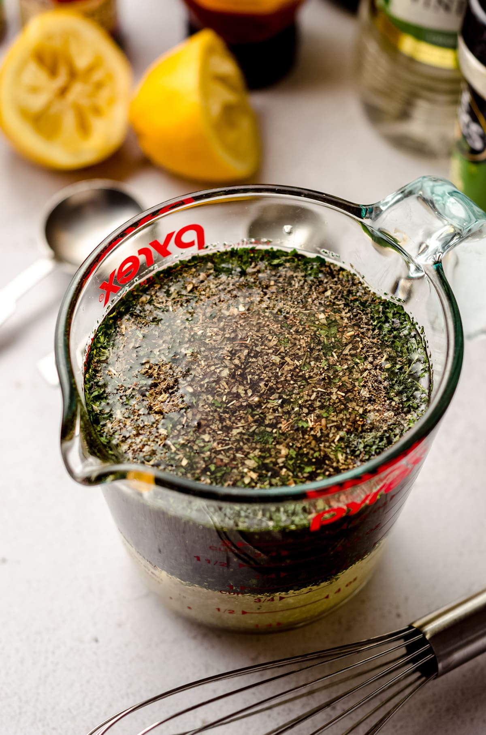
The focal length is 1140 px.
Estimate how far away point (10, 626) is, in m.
0.38
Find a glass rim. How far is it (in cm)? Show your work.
Location: (236, 490)
Endpoints: (54, 346), (457, 381)
Span in the image = √((457 − 54)² + (381 − 346)²) = 405 px
Actual span ≈ 11.1 cm
Distance = focal length × actual span / span in the image = 1140 × 11.1 / 405 = 31.2 cm
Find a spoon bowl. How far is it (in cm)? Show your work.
Location: (84, 218)
Endpoints: (46, 248), (126, 187)
Span in the image = √((126 − 46)² + (248 − 187)²) = 101 px
Actual span ≈ 4.2 cm
Distance = focal length × actual span / span in the image = 1140 × 4.2 / 101 = 47.4 cm
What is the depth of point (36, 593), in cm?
38.7
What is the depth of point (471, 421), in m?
0.43
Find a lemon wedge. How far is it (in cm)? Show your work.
Location: (197, 112)
Endpoints: (175, 48), (221, 181)
Span in the image = √((221 − 175)² + (181 − 48)²) = 141 px
Actual span ≈ 5.8 cm
Distance = focal length × actual span / span in the image = 1140 × 5.8 / 141 = 46.9 cm
